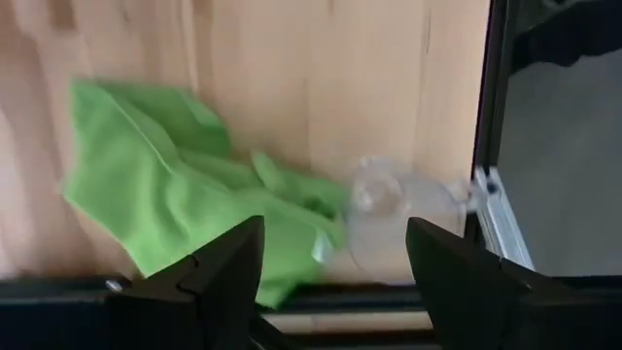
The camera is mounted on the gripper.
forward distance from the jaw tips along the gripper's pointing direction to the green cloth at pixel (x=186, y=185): 0.111 m
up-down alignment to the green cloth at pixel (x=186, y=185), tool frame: down 0.026 m
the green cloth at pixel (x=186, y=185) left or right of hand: left
